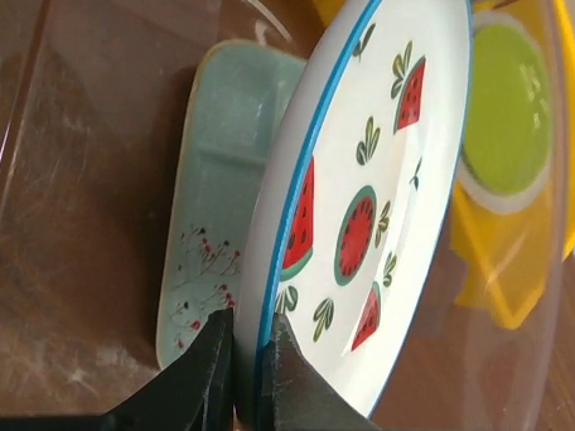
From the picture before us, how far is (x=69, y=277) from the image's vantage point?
0.271m

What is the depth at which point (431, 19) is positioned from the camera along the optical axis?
19.9cm

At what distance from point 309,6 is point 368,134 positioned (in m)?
0.221

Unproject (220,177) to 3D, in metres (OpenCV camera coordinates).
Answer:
(-0.043, -0.024, 0.310)

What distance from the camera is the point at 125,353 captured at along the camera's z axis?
0.942 ft

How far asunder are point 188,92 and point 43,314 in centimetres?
16.0

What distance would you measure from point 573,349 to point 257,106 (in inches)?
20.50

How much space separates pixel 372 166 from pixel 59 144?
0.176 meters

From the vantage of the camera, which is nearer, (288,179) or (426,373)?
(288,179)

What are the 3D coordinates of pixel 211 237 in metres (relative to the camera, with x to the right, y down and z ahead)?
(-0.048, 0.014, 0.309)

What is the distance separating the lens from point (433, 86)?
23.6 centimetres

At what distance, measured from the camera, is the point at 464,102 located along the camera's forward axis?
252mm

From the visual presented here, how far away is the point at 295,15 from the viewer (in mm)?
369

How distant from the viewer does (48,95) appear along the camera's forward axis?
270 millimetres

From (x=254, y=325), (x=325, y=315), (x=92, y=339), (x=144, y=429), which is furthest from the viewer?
(x=92, y=339)

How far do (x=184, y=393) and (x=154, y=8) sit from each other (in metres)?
0.281

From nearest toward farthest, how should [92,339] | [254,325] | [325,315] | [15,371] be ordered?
[254,325] → [325,315] → [15,371] → [92,339]

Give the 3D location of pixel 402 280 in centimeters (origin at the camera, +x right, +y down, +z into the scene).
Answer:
(6.4, 3.6, 27.1)

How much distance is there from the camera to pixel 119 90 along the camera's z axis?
29.2 cm

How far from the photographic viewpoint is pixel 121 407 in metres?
0.078

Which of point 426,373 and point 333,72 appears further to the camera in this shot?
point 426,373

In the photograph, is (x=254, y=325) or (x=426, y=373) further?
(x=426, y=373)
